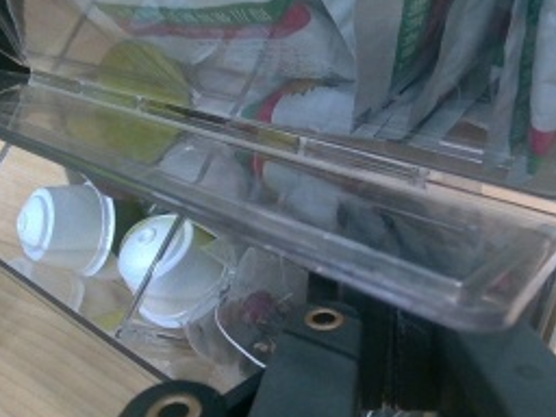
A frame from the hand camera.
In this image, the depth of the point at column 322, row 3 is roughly 99 millimeters.
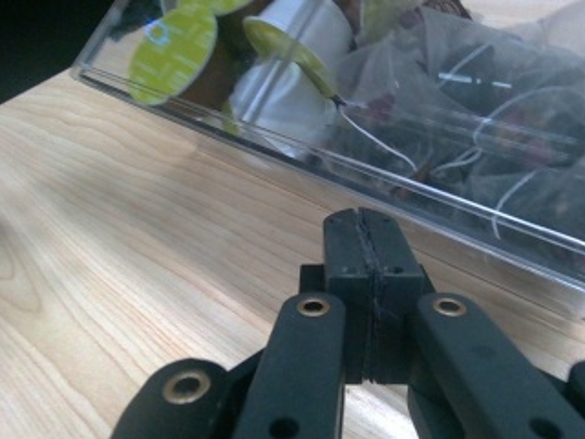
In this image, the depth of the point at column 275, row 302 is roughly 191 millimeters.
